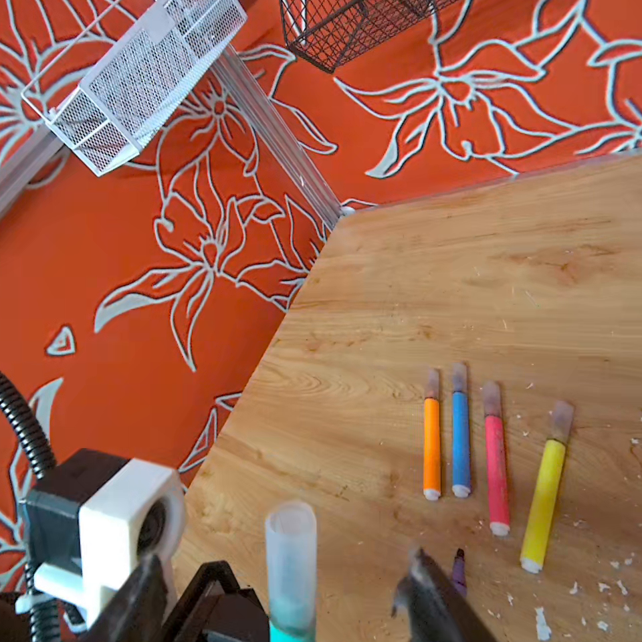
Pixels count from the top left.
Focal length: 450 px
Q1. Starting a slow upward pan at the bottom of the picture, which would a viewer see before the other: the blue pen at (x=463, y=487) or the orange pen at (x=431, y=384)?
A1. the blue pen

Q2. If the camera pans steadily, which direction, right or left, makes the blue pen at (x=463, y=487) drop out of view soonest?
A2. left

